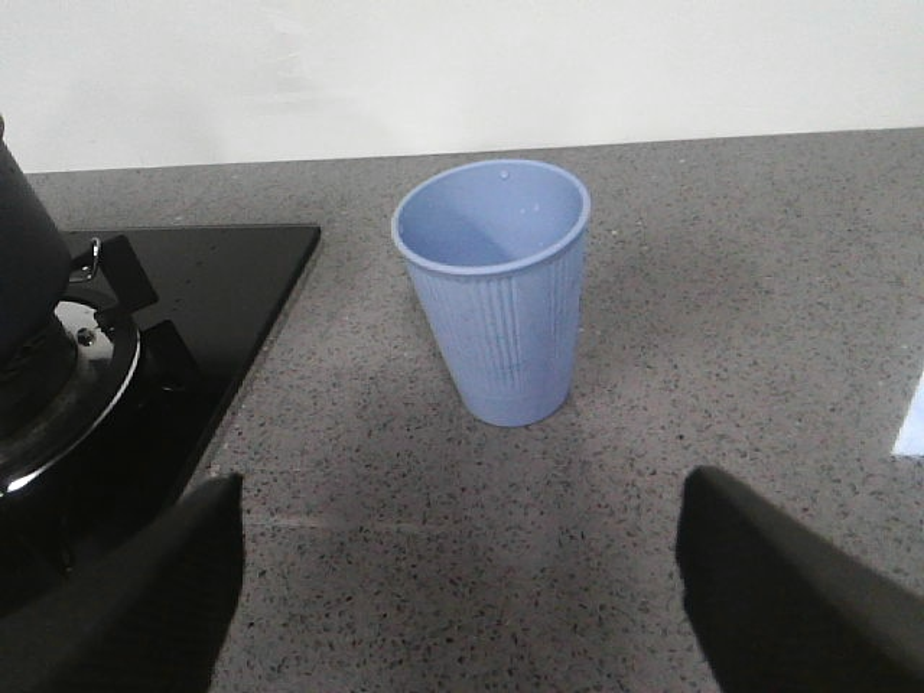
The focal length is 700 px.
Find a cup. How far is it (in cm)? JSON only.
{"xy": [488, 231], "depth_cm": 33.2}
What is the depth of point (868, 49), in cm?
44.9
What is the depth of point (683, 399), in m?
0.338
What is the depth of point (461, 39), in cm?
48.5
